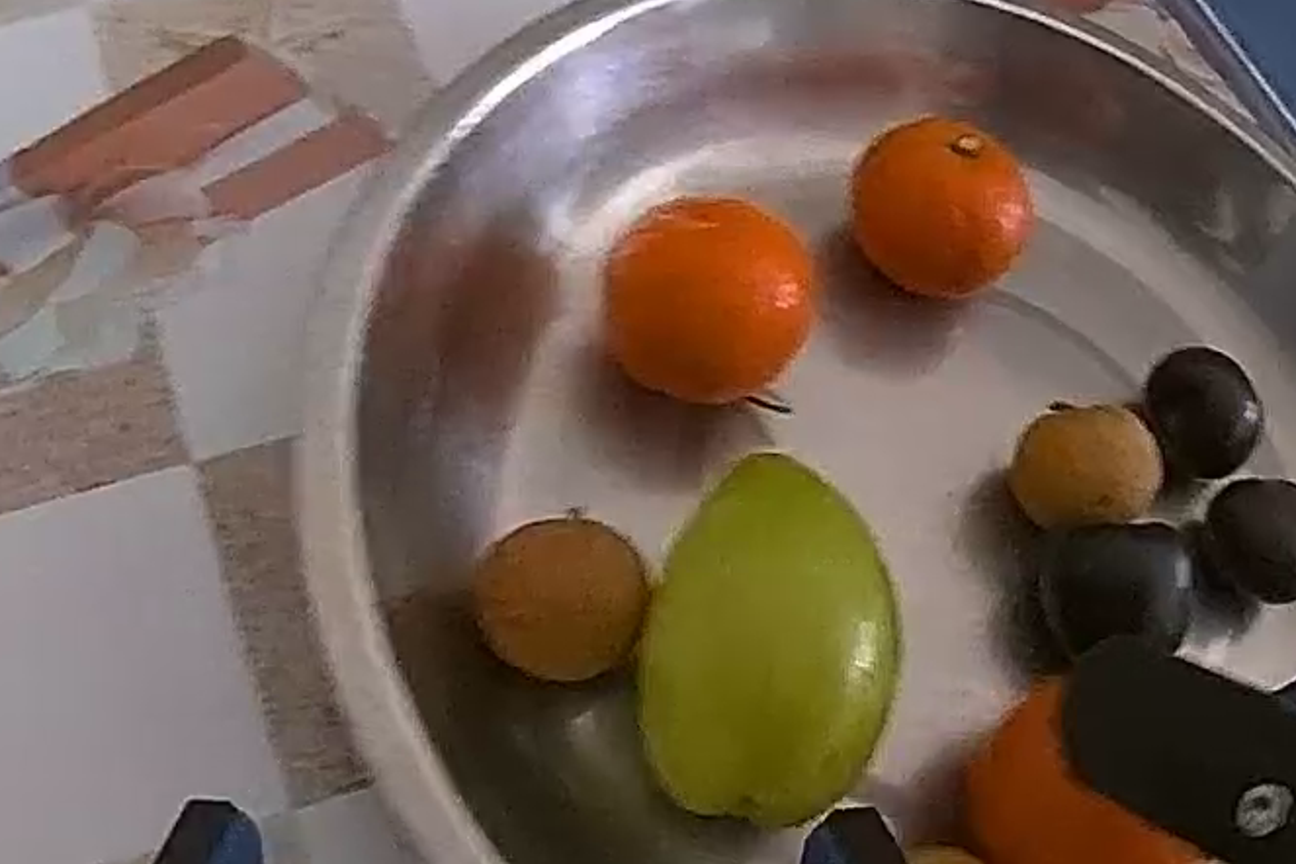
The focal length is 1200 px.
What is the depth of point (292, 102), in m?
0.233
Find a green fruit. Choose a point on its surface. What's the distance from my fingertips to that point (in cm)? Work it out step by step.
Where the fingertips would meet: pixel (516, 821), depth ≈ 13.1 cm
Green fruit: pixel (775, 620), depth ≈ 15.8 cm
Forward = object depth - fingertip depth = 15.8 - 13.1 = 2.7 cm
Right of the fingertips ≈ 3.5 cm
Down from the fingertips ≈ -2.0 cm
Distance = sqrt(forward^2 + right^2 + down^2) = sqrt(2.7^2 + 3.5^2 + (-2.0)^2) = 4.9 cm
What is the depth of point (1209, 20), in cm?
29.4
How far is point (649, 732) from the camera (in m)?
0.162
